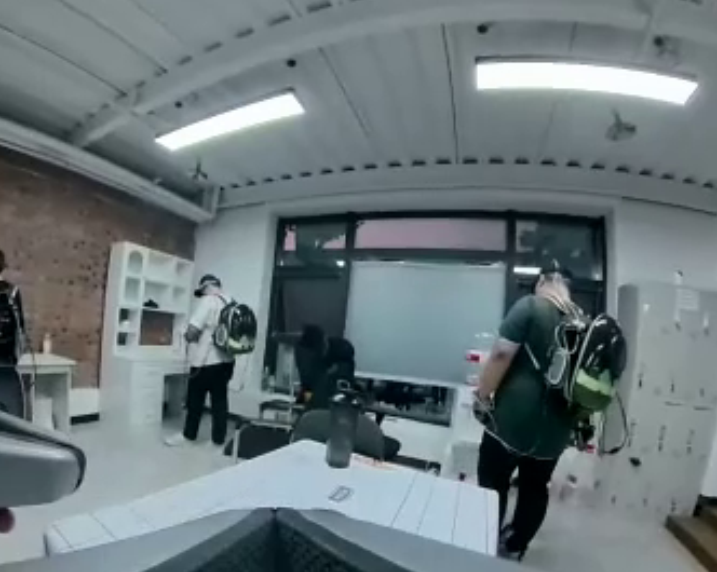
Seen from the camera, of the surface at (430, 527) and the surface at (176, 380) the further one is the surface at (176, 380).
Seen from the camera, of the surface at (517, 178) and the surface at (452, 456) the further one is the surface at (517, 178).
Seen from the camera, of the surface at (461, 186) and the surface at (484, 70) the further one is the surface at (461, 186).
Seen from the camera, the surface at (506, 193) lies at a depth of 309 centimetres.
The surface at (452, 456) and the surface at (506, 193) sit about 237 centimetres from each other.
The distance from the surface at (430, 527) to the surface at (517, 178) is 322 centimetres.
